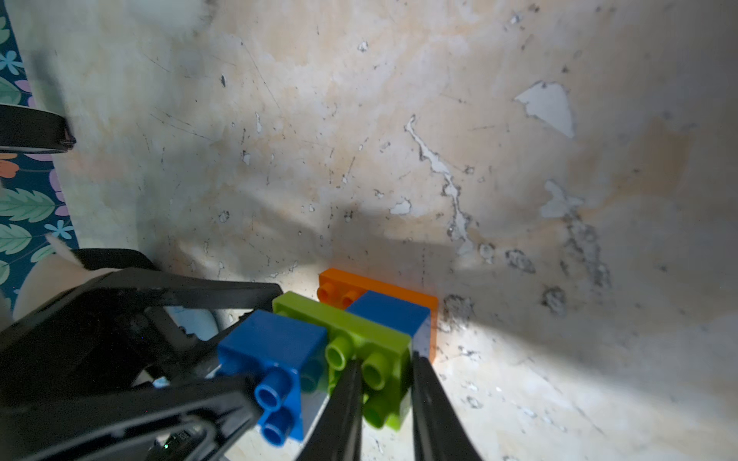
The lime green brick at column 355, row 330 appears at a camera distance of 0.09m.
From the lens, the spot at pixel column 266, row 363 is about 0.08m away.
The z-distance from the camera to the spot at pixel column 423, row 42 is 0.09m.
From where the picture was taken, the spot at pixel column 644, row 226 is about 0.08m away.
